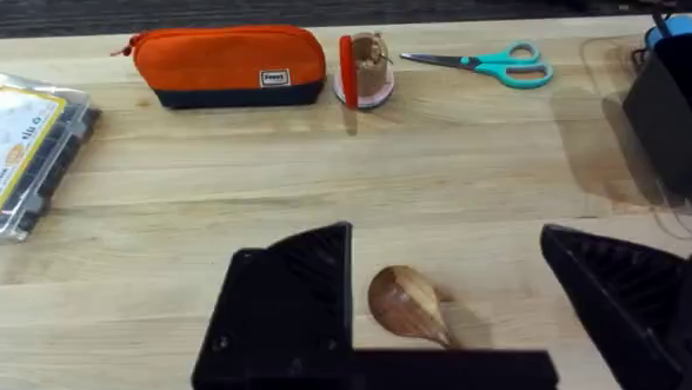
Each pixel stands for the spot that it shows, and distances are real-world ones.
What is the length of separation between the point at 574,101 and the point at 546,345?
0.327 meters

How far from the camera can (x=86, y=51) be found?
618 millimetres

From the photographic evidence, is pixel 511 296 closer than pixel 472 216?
Yes

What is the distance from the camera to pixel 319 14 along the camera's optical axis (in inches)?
71.39

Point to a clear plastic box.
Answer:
(26,147)

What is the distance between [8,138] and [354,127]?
416 millimetres

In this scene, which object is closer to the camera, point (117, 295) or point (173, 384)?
point (173, 384)

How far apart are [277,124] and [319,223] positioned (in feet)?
0.494

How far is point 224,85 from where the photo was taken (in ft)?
1.777

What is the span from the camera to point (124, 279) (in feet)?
1.595

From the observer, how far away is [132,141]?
1.827 ft

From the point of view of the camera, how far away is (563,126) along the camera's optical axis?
1.846 feet

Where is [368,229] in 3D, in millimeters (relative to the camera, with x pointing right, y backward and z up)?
(27, -508, -41)

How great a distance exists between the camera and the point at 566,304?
47.1cm

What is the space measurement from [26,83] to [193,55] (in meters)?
0.230

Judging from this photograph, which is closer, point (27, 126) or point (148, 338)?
point (148, 338)

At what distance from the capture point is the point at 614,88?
587 millimetres

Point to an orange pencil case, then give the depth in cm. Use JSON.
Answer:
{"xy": [228, 64], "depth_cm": 52.0}

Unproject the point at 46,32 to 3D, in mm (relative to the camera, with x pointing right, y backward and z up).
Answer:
(-1224, -1775, 664)
